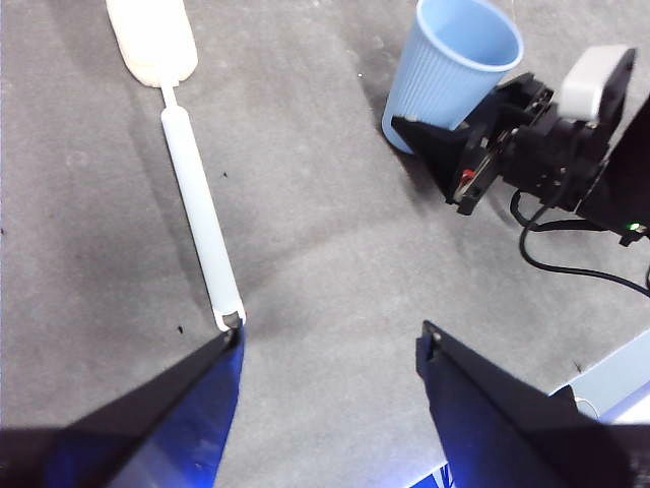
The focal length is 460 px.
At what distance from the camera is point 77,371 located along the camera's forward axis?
271mm

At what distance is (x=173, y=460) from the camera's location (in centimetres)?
8.4

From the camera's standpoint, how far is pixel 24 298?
27.6 centimetres

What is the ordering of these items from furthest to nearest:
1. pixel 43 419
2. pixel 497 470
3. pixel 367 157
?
pixel 367 157, pixel 43 419, pixel 497 470

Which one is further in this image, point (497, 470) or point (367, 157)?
point (367, 157)

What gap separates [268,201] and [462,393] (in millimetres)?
276

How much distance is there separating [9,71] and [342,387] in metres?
0.326

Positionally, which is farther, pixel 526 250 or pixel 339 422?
pixel 526 250

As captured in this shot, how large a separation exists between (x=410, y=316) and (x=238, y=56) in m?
0.265

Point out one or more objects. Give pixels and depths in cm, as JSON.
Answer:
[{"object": "cup brush", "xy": [194, 194], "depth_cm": 31.6}]

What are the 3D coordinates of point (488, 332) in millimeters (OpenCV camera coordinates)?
(125, 71, 373)

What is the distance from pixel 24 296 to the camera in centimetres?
27.7

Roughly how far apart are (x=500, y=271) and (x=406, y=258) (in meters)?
0.089

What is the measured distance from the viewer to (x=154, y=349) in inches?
11.37

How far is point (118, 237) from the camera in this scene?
1.011 feet

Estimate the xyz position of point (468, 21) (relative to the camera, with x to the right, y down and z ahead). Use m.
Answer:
(0.103, -0.169, 0.352)

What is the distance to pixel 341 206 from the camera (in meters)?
0.374

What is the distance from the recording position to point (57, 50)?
348mm
